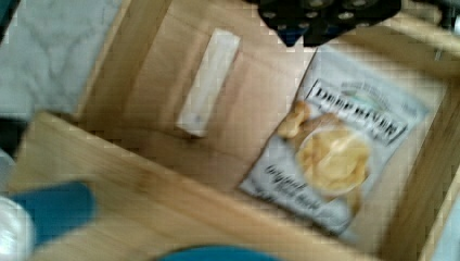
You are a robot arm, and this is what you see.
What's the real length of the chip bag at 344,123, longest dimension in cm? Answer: Looks like 17.2 cm.
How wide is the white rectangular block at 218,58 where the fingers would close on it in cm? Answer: 2.8 cm, roughly.
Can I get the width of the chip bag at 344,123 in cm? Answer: 11.5 cm wide.
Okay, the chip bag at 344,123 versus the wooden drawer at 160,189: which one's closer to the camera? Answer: Should be the wooden drawer.
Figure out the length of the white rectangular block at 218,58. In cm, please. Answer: Estimated 11.6 cm.
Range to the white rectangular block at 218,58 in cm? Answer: I'd say 35.9 cm.
